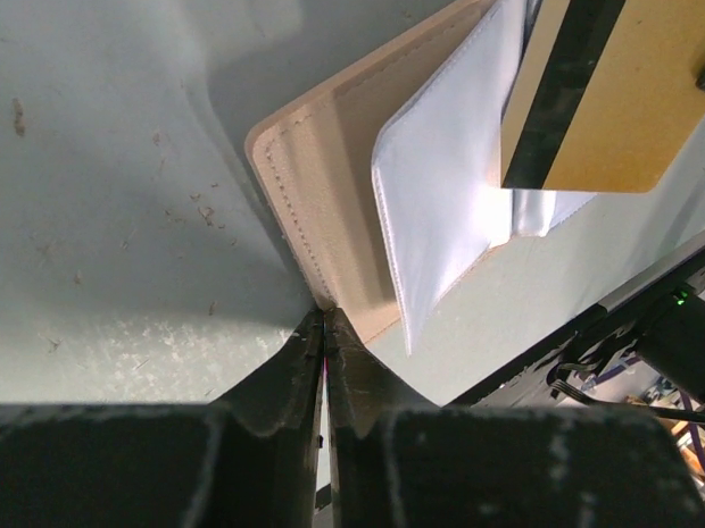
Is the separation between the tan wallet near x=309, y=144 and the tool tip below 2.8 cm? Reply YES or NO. NO
